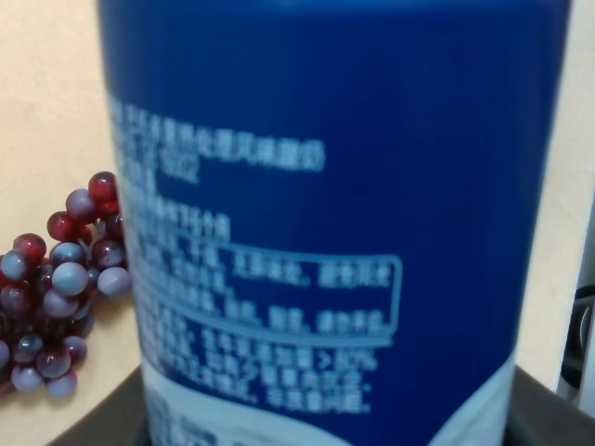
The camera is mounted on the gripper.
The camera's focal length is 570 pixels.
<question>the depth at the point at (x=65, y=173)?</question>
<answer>0.39 m</answer>
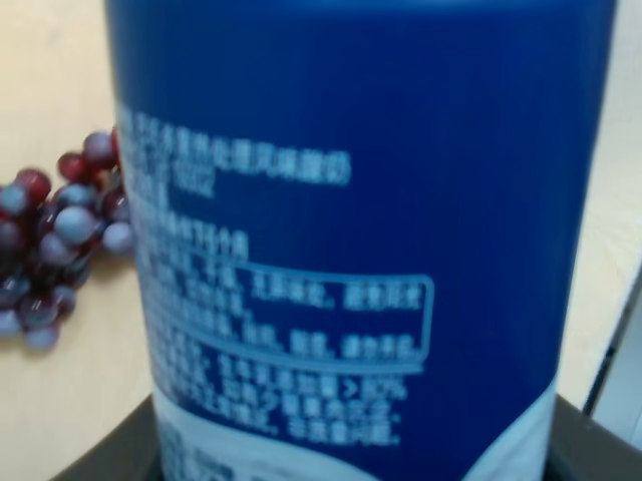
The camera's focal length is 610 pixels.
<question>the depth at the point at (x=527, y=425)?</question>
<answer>0.08 m</answer>
